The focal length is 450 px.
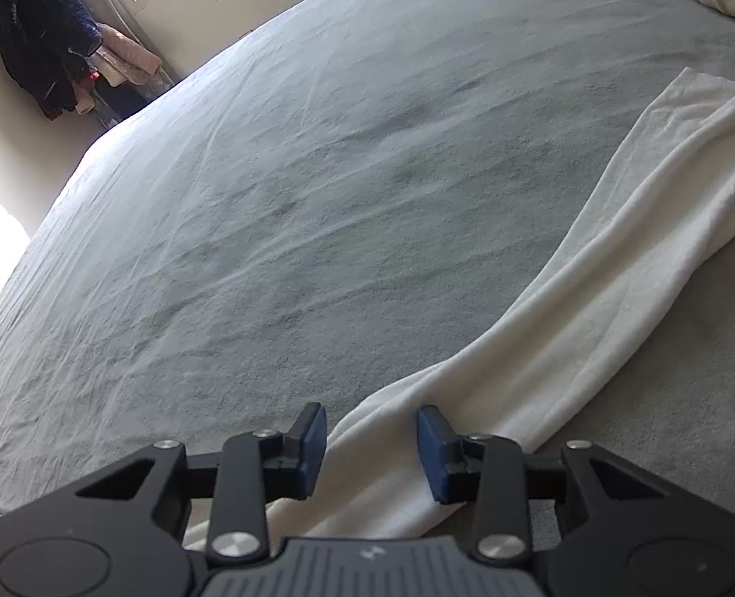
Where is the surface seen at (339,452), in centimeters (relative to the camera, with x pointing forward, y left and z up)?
(14.8, 1.0, -5.2)

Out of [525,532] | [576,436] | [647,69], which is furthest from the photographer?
[647,69]

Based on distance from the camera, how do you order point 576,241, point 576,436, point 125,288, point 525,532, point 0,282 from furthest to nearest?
1. point 0,282
2. point 125,288
3. point 576,241
4. point 576,436
5. point 525,532

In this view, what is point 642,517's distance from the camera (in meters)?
0.054

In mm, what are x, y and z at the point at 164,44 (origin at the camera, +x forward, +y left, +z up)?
(2102, 1153, 1451)

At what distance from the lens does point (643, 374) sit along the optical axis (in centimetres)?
13.2

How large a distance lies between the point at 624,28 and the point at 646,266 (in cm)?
25.8

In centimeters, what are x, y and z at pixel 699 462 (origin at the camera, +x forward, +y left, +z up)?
(10.8, -10.5, -5.1)

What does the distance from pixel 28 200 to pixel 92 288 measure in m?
1.922

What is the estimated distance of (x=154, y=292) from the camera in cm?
37.9

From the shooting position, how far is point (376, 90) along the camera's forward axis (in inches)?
15.56

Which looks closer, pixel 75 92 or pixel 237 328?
pixel 237 328

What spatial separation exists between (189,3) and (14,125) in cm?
115.3

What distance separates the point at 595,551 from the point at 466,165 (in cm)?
23.9

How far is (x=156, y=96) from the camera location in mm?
2226

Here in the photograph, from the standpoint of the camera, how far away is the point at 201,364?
27.7 cm

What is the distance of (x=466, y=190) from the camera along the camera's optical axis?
0.806 ft

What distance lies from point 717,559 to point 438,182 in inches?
9.70

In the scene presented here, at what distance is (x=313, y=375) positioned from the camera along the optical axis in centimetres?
21.9

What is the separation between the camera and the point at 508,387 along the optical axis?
0.140 metres

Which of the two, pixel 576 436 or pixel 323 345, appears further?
pixel 323 345

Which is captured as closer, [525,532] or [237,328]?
[525,532]

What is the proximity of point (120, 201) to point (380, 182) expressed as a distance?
23.55 inches
